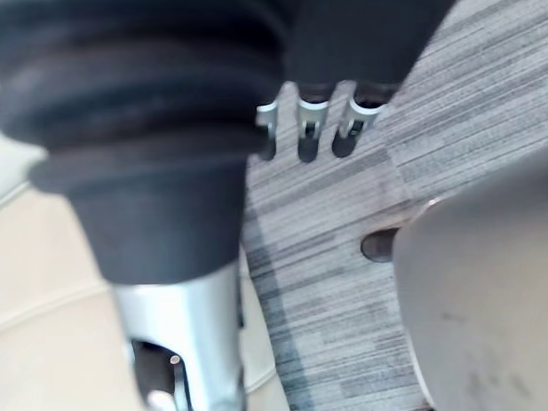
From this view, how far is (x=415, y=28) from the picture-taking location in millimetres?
70

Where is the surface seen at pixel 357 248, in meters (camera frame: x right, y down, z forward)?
(0.175, 0.090, 0.564)

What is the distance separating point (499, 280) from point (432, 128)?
22.40 inches

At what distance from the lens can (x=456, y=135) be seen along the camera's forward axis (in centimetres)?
55.1

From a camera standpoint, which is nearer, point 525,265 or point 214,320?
point 214,320

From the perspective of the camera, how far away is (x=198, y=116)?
49mm

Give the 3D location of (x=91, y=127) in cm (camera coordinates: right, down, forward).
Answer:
(-3.1, -1.3, 4.5)

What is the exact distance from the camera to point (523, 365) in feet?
0.238

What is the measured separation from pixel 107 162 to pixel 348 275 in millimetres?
567

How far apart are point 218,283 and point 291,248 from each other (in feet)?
1.819

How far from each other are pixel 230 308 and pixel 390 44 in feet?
0.261

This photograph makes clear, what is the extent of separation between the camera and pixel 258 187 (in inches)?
26.16

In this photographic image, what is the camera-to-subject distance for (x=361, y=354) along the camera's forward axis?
0.527 m

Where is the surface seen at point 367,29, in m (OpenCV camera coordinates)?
(0.023, -0.043, 0.068)

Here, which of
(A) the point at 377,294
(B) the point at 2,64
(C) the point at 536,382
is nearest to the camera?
(B) the point at 2,64

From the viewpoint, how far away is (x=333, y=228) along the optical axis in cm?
58.7

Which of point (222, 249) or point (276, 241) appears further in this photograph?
point (276, 241)

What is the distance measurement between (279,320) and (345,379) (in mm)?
170

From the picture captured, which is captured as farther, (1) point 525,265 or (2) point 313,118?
(2) point 313,118

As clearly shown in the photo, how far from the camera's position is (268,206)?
2.115 feet

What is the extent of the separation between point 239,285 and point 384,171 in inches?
22.60

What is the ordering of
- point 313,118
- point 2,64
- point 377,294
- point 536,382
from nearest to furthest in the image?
point 2,64 → point 536,382 → point 313,118 → point 377,294

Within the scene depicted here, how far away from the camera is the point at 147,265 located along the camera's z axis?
0.054m
